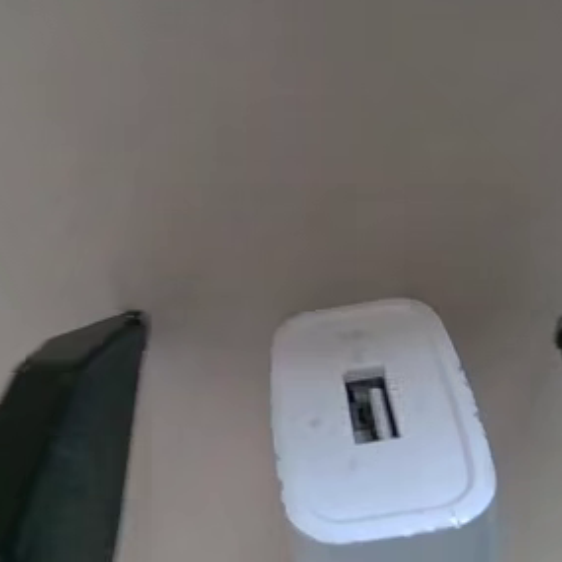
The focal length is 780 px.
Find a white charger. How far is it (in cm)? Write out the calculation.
Position in the image: (381, 444)
Opposite edges: (294, 543), (494, 509)
Size in the image = √((494 - 294)² + (543 - 509)²) = 203 px
Physical size ≈ 2.2 cm
Distance = focal length · physical size / size in the image = 780 · 2.2 / 203 = 8.5 cm
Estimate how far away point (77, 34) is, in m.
0.086
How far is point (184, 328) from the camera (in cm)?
10.8
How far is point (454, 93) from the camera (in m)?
0.092
